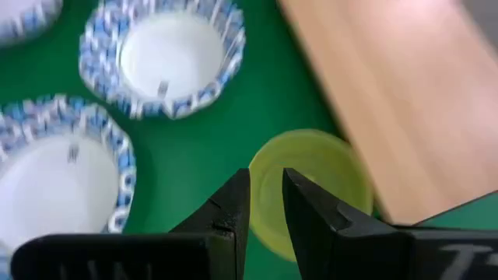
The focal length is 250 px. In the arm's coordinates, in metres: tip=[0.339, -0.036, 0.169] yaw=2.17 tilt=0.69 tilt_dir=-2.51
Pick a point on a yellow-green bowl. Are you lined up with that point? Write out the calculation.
Yellow-green bowl: at (325, 167)
Going straight down, the gripper lands at: (261, 210)
Offset right in the picture ≈ 0.069 m
Offset up in the picture ≈ 0.042 m
Picture right, in the arm's axes = (cos(yaw), sin(yaw)) = (cos(2.17), sin(2.17)) = (-0.564, 0.826)
Picture up, in the arm's axes = (-sin(yaw), cos(yaw)) = (-0.826, -0.564)
Move = offset right × picture right + offset up × picture up = 0.069 × (-0.564, 0.826) + 0.042 × (-0.826, -0.564) = (-0.074, 0.033) m
Goal = tip + move = (0.339, -0.036) + (-0.074, 0.033) = (0.265, -0.003) m
Distance to move = √((-0.074)² + 0.033²) = 0.081 m
Lined up (within 0.02 m)? 0.081 ≥ 0.02, so no
